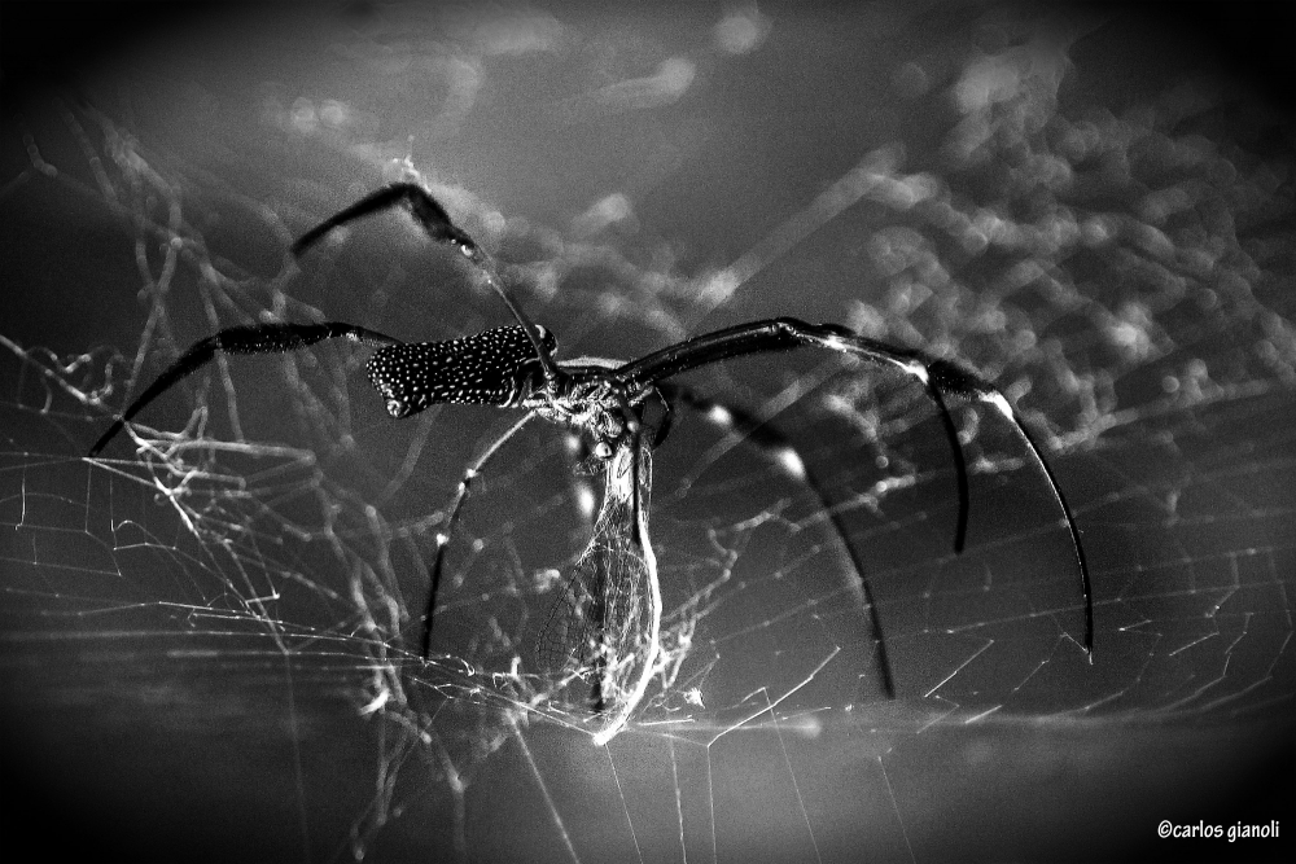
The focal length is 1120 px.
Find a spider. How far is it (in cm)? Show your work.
Pixel: (611, 432)
Edge pixels: (206, 338), (1085, 571)
Size in pixels = √((1085 − 206)² + (571 − 338)²) = 909 px
Actual size ≈ 9.0 cm
Depth = focal length × actual size ÷ size in pixels = 1120 × 9.0 ÷ 909 = 11.1 cm
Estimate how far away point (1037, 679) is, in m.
0.159
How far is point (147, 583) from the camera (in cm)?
14.3
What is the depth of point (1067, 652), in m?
0.152
